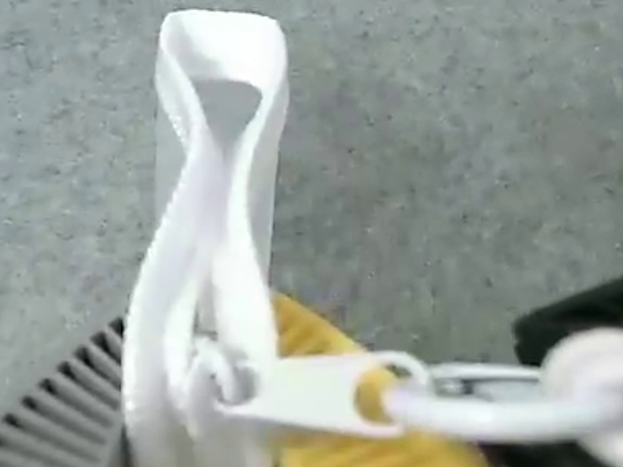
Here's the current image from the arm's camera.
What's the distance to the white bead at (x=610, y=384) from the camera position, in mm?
around 93 mm
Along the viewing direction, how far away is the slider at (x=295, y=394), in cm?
around 10.3 cm
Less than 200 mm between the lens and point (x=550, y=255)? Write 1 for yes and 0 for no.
0
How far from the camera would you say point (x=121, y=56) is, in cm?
around 39.5 cm
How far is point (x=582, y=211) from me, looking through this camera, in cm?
around 38.9 cm
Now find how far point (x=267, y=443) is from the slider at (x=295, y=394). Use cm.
around 0.8 cm
